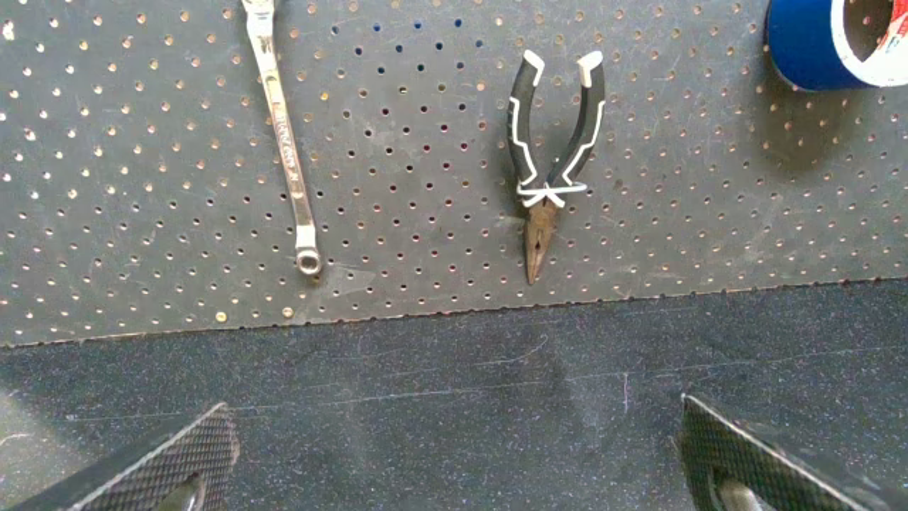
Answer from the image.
shift to point the jaws at the tape roll at (817, 33)	right 20.4 cm and up 7.2 cm
the pliers at (541, 189) ahead of fingertips along the gripper's axis	23.3 cm
TCP lateral offset to the wrench at (263, 22)	left 12.1 cm
the wrench at (263, 22) distance from viewpoint	26.7 cm
